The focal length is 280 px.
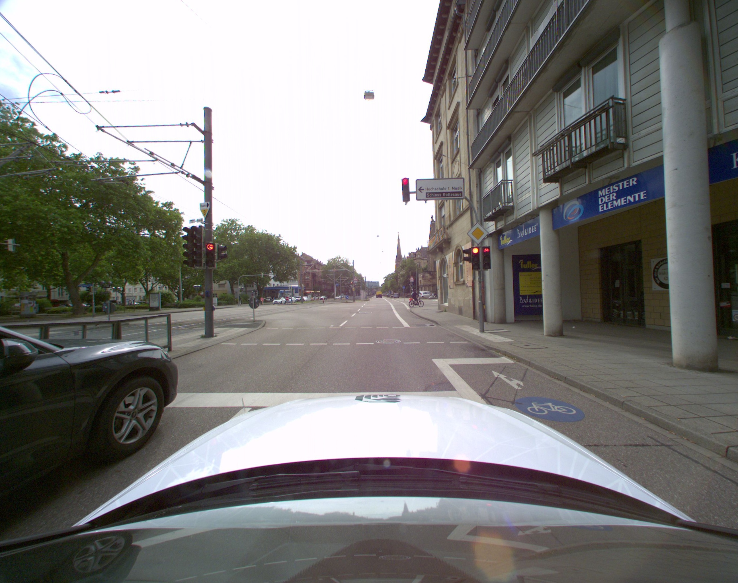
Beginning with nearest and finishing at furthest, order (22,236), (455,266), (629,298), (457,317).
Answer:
1. (629,298)
2. (457,317)
3. (455,266)
4. (22,236)

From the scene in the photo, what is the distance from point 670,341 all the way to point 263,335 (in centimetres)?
1059

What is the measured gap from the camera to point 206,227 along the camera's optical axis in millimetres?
9521

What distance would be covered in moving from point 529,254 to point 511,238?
6.72 feet

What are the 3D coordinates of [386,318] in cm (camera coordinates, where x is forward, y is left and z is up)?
(1688, -74, -174)

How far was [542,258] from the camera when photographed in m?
8.54

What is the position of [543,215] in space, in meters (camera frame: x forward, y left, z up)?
(8.46, -5.20, 2.26)

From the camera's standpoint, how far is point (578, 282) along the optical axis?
12111 mm

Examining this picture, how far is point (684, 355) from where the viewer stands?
469 cm

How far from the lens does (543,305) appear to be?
28.0 ft

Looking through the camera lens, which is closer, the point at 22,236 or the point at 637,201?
the point at 637,201

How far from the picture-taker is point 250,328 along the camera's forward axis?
12.2m

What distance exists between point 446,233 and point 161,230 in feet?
137

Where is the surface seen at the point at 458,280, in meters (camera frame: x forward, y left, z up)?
(16.66, -5.11, 0.54)

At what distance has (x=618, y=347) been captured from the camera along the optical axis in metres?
6.37

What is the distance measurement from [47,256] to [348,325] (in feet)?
152

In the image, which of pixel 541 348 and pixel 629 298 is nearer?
pixel 541 348

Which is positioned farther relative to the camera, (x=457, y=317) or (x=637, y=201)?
(x=457, y=317)

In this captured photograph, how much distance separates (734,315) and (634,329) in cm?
202

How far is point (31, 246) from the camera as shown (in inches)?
1136

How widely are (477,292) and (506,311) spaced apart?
1565 millimetres

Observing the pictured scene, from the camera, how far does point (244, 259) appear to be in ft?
219

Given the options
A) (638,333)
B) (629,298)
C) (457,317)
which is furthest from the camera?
(457,317)
